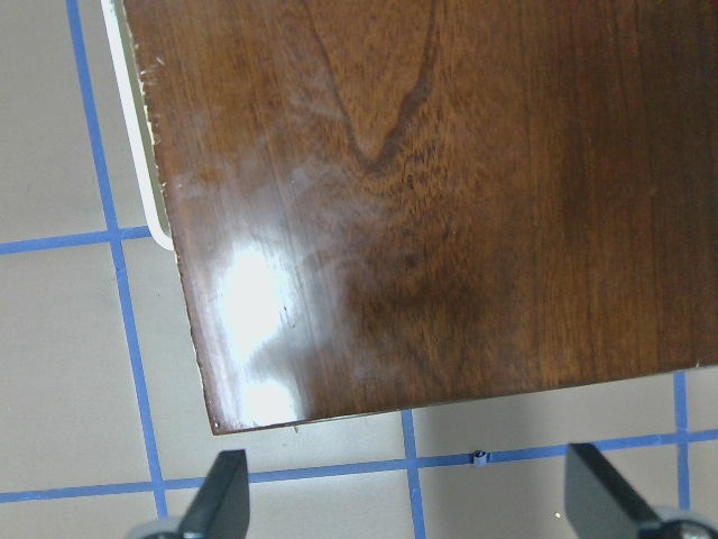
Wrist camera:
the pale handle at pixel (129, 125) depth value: 295 mm
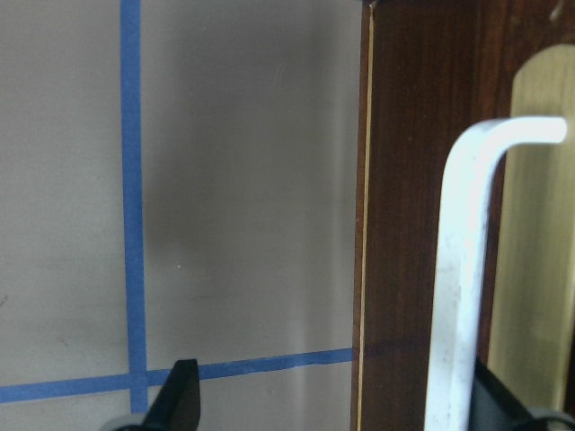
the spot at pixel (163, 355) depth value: 254 mm
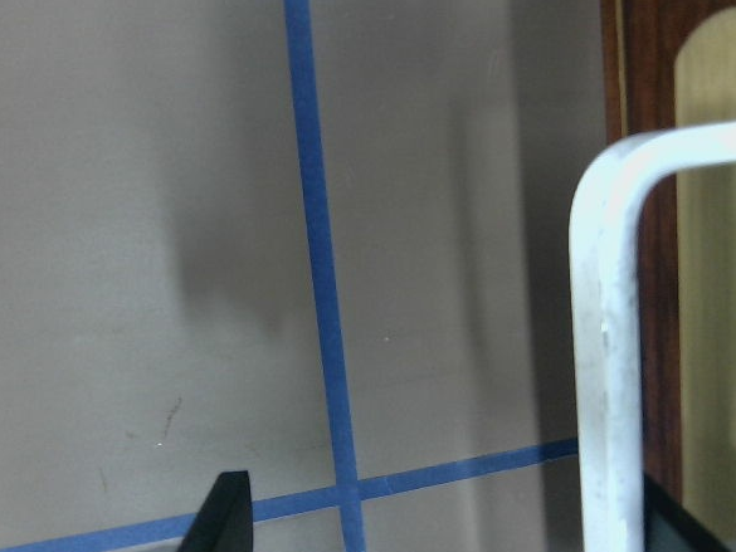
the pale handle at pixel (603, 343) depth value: 132 mm
